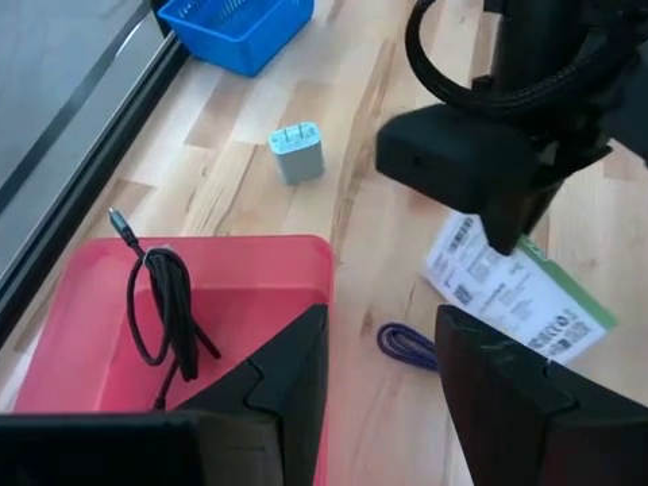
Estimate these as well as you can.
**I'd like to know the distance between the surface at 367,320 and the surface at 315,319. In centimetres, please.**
24.5 cm

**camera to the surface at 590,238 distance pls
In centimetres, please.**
34.5 cm

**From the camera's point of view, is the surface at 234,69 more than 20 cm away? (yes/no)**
Yes

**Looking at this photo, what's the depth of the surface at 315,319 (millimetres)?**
95 mm

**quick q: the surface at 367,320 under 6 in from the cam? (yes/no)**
No

